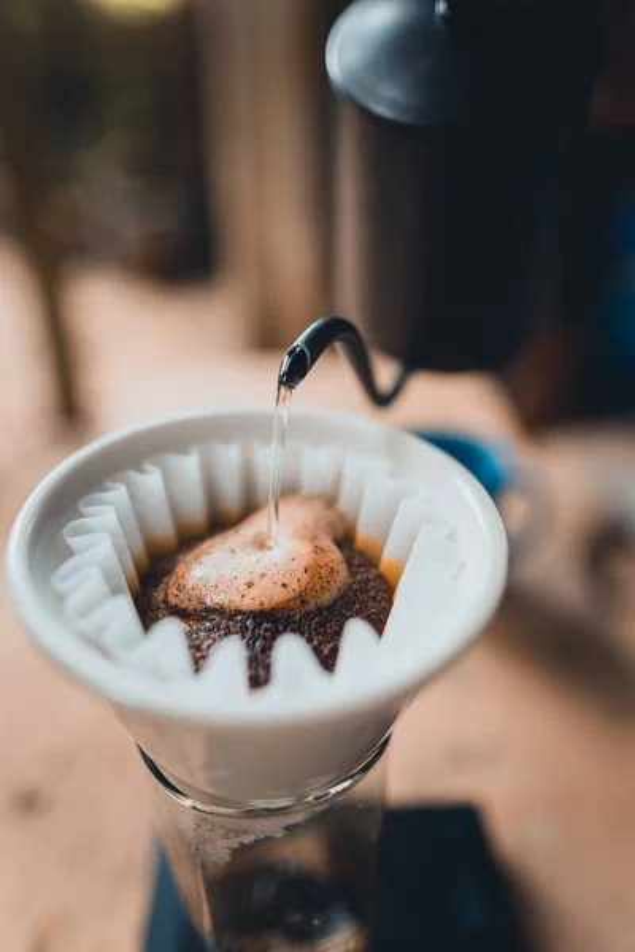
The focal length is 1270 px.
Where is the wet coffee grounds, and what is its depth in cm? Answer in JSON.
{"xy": [273, 625], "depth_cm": 33.7}
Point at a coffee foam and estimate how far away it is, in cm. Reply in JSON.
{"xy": [267, 564], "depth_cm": 34.9}
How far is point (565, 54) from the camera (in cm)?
35.6
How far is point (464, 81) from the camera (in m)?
0.347
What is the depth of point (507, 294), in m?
0.388
